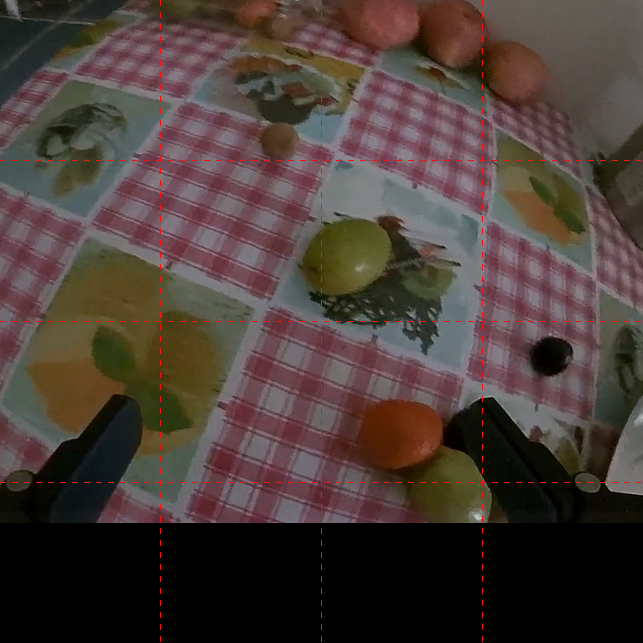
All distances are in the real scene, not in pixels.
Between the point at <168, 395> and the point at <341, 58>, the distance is 31.8 centimetres.
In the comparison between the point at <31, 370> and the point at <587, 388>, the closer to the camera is the point at <31, 370>.
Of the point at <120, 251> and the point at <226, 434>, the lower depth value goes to the point at <226, 434>.
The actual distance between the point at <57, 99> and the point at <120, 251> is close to 17.1 centimetres.
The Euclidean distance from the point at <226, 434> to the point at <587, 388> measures 25.4 centimetres.
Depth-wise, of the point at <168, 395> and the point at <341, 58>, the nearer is the point at <168, 395>.
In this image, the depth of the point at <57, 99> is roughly 24.9 centimetres.
